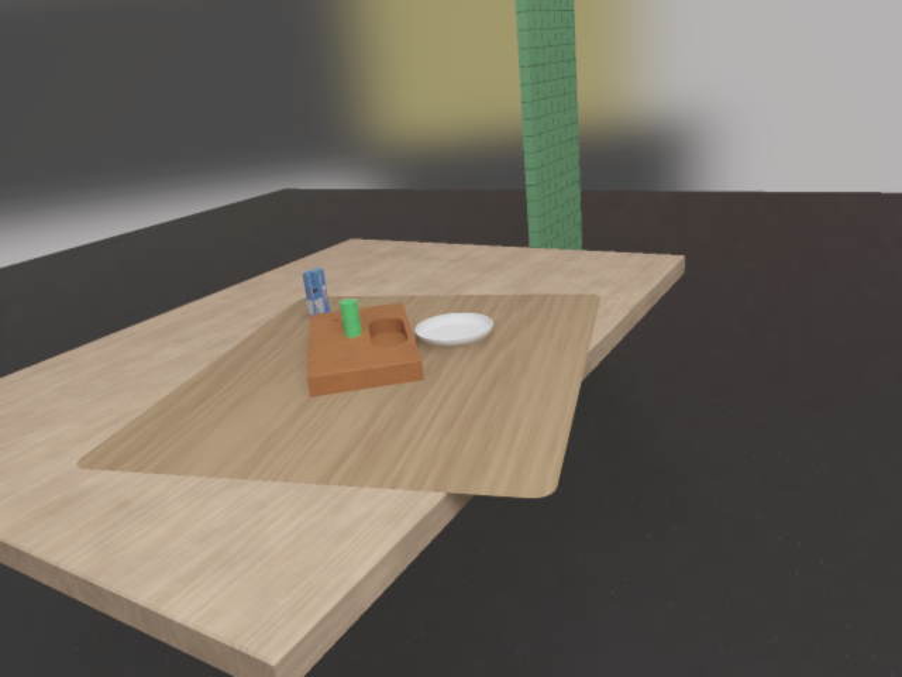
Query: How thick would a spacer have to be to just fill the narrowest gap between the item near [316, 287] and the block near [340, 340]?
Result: 4cm
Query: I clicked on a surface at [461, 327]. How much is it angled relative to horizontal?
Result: 3°
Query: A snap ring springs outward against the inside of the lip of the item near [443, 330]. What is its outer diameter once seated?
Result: 9cm
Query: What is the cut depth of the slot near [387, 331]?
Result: 2cm
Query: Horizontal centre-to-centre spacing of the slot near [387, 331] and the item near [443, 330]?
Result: 8cm
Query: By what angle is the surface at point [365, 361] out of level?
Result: 1°
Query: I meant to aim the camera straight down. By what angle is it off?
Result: 69°
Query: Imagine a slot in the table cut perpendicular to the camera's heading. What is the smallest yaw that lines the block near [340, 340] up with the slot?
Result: 81°
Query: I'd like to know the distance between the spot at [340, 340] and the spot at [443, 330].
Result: 13cm
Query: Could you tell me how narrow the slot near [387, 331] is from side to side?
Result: 4cm
